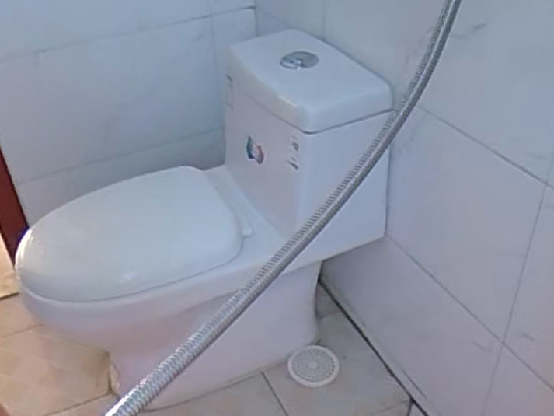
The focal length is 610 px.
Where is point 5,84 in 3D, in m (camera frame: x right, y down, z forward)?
(-0.612, -0.279, 1.349)

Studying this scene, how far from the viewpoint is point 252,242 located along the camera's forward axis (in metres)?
1.166

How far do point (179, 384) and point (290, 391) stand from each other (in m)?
0.251

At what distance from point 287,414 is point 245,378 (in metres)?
0.123

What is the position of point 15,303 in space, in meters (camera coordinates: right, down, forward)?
(-0.695, 0.253, 1.558)

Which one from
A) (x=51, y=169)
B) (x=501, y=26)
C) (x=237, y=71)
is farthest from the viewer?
(x=51, y=169)

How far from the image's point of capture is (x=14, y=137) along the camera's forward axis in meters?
1.424

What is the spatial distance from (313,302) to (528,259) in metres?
0.710

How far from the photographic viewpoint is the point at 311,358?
4.488 feet

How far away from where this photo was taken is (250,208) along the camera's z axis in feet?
3.950

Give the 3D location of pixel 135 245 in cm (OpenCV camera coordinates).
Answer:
(-31.1, 8.2, 131.3)

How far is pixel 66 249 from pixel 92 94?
374 mm

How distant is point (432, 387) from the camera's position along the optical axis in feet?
4.060

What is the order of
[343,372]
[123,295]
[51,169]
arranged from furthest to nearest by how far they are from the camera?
[51,169] → [343,372] → [123,295]

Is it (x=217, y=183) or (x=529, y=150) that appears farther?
(x=217, y=183)

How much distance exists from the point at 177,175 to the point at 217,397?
0.490 meters

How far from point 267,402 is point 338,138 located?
0.601 m

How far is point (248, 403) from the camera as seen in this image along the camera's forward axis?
129.3 cm

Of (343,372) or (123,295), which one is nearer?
(123,295)

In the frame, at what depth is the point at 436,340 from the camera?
119.9 cm

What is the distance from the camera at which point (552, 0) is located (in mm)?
767

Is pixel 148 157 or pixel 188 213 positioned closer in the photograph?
pixel 188 213

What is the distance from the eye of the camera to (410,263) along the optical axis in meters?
1.197
